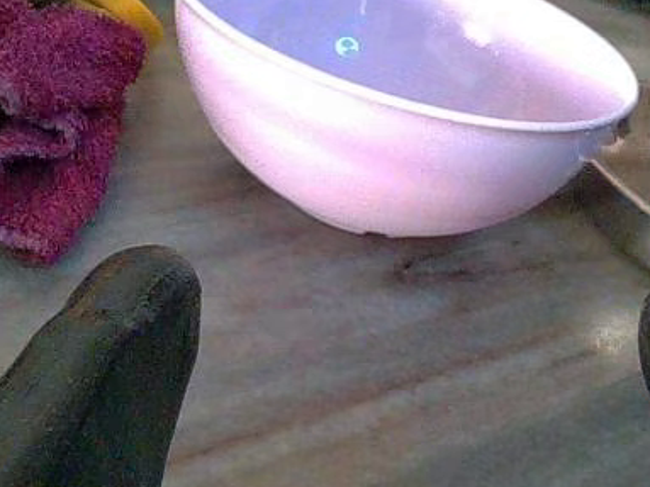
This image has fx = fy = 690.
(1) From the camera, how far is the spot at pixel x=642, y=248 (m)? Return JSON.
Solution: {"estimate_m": 0.224}
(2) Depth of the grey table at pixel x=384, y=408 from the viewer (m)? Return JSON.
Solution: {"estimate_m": 0.162}
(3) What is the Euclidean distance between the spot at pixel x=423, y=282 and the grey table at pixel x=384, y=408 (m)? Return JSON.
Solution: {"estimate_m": 0.050}
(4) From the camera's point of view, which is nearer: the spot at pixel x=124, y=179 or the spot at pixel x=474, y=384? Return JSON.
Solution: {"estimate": "spot at pixel x=474, y=384"}
